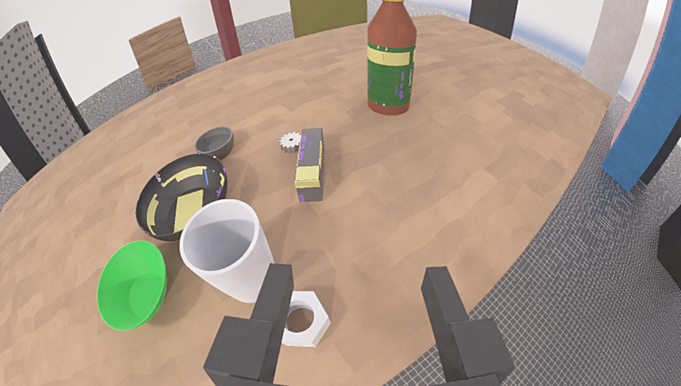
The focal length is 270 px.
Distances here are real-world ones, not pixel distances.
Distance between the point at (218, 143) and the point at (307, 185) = 7 in
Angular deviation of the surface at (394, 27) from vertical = 29°
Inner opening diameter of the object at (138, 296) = 3 in
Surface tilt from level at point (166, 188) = 47°
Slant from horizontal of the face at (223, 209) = 88°
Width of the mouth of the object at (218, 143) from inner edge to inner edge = 2 in
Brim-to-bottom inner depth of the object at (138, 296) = 1 in
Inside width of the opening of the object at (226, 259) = 2 in
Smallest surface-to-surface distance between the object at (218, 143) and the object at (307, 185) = 4 in
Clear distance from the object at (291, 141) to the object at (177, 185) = 3 in
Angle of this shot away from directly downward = 40°
